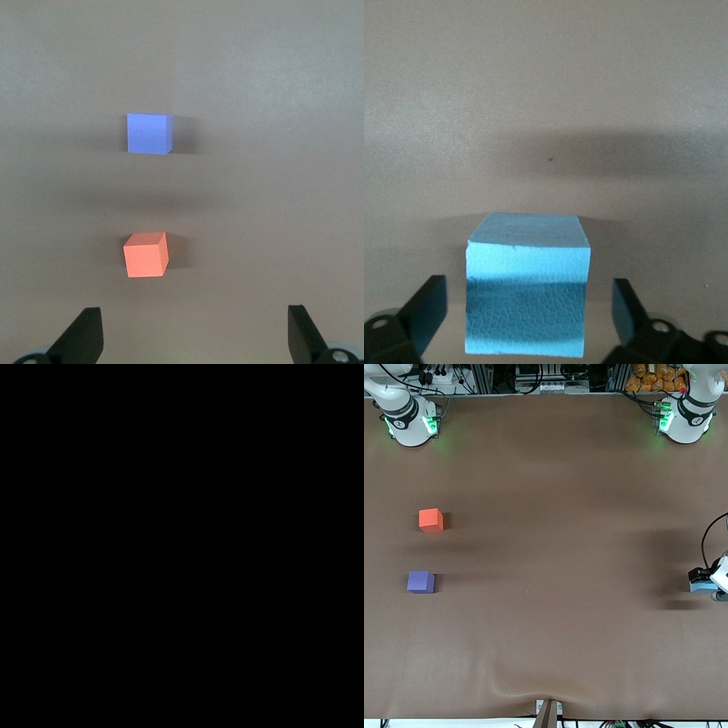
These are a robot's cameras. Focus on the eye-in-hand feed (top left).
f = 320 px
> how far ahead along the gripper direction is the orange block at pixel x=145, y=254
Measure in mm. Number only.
369
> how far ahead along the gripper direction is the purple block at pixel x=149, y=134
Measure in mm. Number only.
334
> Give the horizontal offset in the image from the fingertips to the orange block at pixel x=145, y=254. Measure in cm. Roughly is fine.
11 to the left
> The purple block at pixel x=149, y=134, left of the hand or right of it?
left
